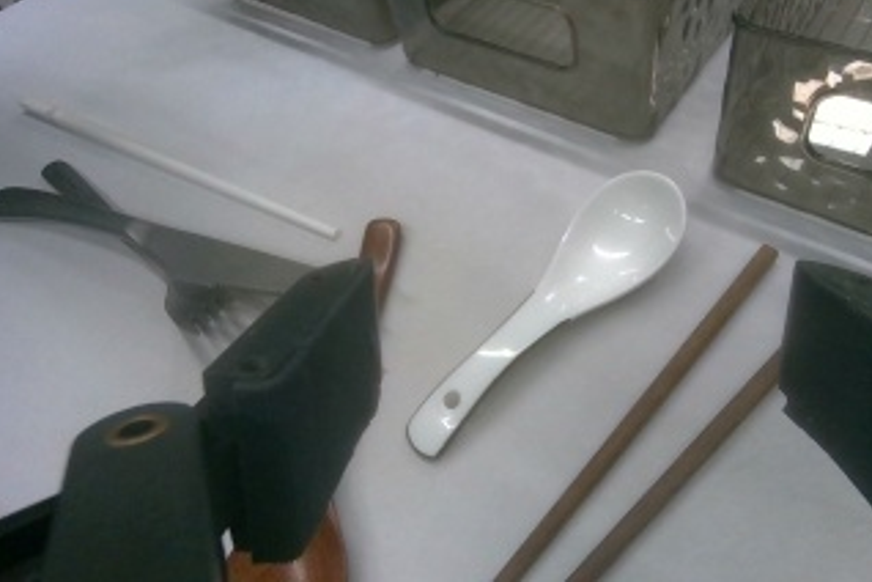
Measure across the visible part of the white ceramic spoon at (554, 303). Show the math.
Actual size ≈ 14.1 cm
Edges: (412, 446), (674, 184)
Size in pixels = √((674 − 412)² + (446 − 184)²) = 371 px
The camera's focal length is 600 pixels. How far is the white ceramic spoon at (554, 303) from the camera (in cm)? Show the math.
Depth = focal length × actual size ÷ size in pixels = 600 × 14.1 ÷ 371 = 22.8 cm
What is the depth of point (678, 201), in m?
0.24
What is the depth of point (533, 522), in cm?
18.6
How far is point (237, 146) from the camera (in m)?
0.31
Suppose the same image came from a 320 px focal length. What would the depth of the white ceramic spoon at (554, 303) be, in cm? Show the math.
Depth = focal length × actual size ÷ size in pixels = 320 × 14.1 ÷ 371 = 12.2 cm
